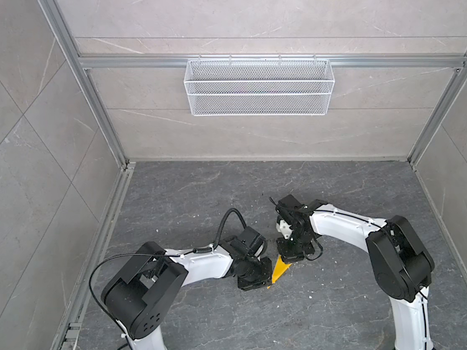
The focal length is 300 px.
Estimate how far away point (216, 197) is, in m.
1.117
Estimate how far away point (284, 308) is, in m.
0.859
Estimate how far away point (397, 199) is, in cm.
112.0
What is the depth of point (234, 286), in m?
0.902
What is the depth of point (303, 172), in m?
1.200
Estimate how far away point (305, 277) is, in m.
0.921
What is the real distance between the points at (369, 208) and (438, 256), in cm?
25.7
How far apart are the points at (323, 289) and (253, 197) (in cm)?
39.8
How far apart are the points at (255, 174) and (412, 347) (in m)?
0.751
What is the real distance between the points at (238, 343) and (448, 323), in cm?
57.8
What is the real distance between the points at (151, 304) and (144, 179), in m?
0.785
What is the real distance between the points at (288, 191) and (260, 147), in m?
0.223
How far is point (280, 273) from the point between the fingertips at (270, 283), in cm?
4.5
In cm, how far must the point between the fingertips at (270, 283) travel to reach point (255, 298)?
6.4
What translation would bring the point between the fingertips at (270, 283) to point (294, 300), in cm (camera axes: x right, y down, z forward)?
6.7, 4.0, -2.5
